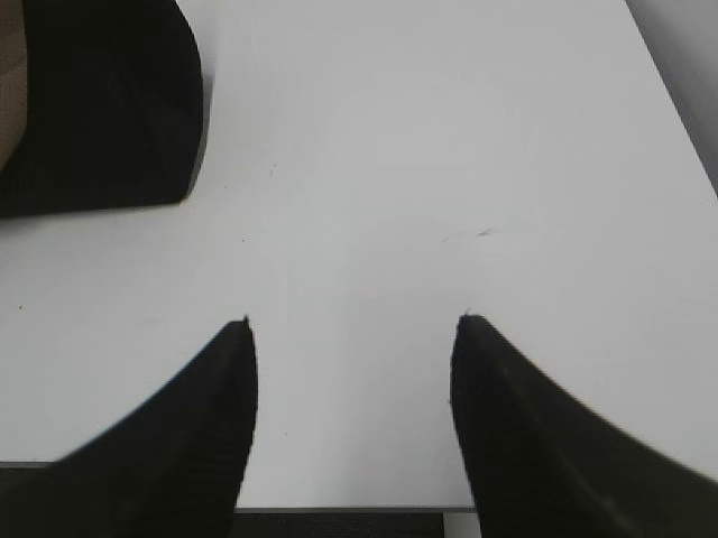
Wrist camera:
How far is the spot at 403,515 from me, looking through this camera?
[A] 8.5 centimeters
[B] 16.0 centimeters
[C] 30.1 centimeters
C
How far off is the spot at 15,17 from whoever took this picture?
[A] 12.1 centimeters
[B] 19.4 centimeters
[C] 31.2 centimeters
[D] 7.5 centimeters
C
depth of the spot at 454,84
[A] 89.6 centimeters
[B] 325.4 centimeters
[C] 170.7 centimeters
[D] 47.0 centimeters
D
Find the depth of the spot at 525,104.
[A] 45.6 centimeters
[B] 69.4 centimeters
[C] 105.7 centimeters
A
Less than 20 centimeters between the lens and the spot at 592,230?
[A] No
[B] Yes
A
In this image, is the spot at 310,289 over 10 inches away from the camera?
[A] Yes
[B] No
A
